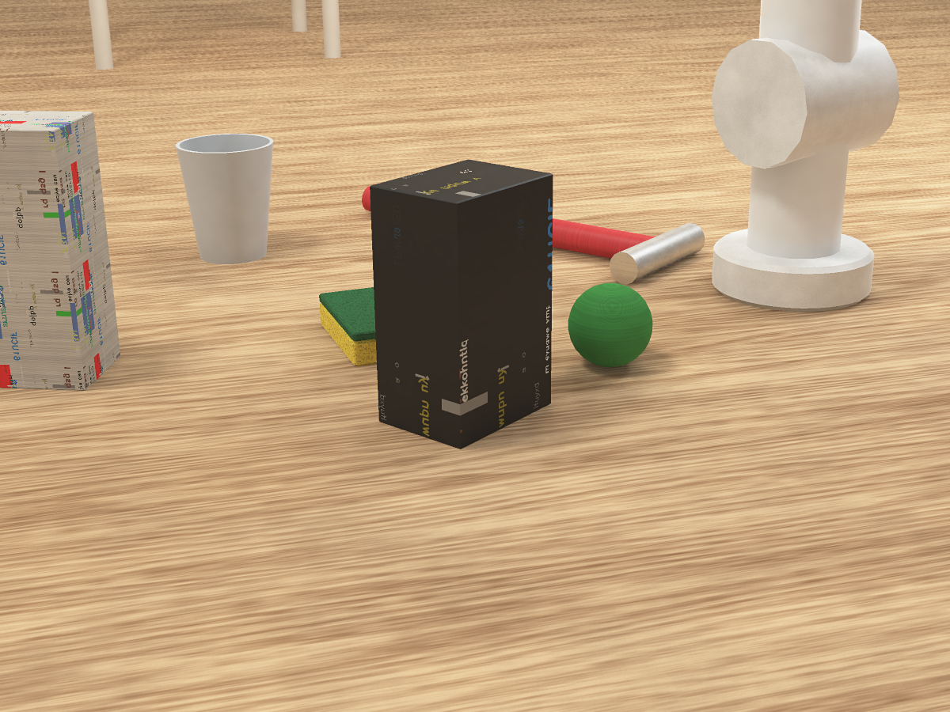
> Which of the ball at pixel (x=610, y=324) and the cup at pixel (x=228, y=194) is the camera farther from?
the cup
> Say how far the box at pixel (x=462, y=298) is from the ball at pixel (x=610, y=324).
6.0 inches
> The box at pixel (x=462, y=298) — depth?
29.6 inches
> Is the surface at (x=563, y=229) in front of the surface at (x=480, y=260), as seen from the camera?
no
